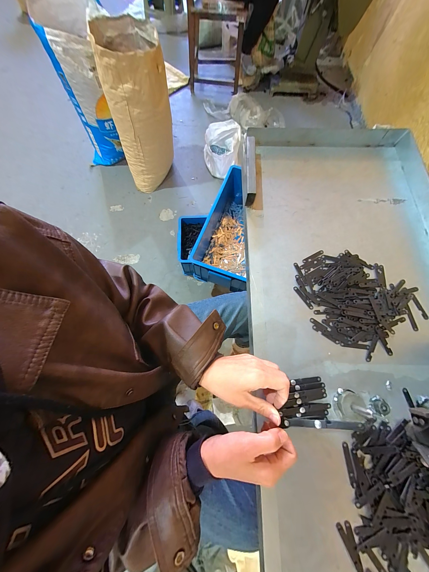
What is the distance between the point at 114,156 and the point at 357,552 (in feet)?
6.77

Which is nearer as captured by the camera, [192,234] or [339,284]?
[339,284]

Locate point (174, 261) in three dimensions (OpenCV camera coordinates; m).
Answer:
(-0.259, -0.161, 1.261)

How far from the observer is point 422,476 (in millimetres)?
283

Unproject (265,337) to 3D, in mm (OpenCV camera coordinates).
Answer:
(91, 93, 350)

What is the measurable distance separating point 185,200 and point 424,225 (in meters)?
1.33

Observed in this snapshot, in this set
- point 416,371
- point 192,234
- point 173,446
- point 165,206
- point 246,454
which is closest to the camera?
point 246,454

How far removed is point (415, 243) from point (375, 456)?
0.42 meters

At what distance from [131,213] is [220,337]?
139.9 centimetres

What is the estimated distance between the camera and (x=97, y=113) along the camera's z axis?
1165 mm

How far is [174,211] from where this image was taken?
1.42 m

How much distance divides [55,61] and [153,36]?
512 mm

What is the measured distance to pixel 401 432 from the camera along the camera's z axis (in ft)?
1.00

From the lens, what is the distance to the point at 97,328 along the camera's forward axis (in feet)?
0.71

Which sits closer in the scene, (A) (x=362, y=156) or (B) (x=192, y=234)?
(A) (x=362, y=156)

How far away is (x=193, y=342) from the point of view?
0.28 meters

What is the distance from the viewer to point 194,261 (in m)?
0.82

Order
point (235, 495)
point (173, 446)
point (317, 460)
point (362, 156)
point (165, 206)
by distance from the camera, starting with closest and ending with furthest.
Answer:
point (173, 446)
point (317, 460)
point (235, 495)
point (362, 156)
point (165, 206)

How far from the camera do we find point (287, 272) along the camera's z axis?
0.39 m

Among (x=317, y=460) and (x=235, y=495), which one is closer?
(x=317, y=460)

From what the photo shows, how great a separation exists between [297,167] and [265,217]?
17.8 cm

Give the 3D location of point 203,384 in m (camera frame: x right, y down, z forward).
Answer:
(-0.015, 0.137, 0.272)

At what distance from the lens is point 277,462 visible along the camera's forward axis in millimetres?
222
